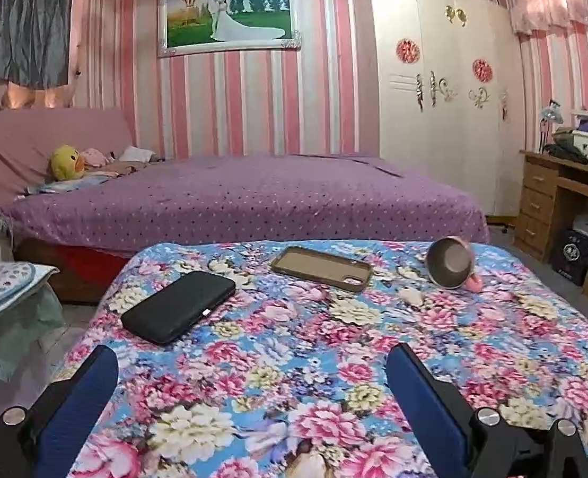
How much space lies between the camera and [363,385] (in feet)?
0.909

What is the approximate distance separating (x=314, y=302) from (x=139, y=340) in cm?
22.3

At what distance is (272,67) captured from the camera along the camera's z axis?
272.1cm

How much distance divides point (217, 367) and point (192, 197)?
0.938 metres

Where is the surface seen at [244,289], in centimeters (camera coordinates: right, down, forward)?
(-6.8, 6.9, 44.6)

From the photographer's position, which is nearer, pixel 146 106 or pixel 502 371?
pixel 502 371

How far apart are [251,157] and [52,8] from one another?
1.865 m

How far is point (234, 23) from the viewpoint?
2537mm

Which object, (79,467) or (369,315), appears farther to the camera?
(369,315)

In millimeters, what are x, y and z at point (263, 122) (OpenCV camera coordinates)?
(-261, -1074, 2879)

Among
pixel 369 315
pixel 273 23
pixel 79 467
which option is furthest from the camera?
pixel 273 23

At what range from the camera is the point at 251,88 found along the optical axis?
9.091ft

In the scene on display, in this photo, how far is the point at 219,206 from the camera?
3.607 feet

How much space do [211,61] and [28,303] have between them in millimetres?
2775

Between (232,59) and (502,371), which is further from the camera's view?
(232,59)

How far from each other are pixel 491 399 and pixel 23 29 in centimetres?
224.0

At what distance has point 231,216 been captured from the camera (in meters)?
1.097

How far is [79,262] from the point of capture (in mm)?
1115

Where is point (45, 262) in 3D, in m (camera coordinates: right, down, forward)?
(-1.046, 0.089, 1.097)

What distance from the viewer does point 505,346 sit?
321 millimetres

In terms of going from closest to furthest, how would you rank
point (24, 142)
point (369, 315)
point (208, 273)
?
1. point (369, 315)
2. point (208, 273)
3. point (24, 142)

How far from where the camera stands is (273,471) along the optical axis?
0.192 m

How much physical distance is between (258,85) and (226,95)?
310 millimetres
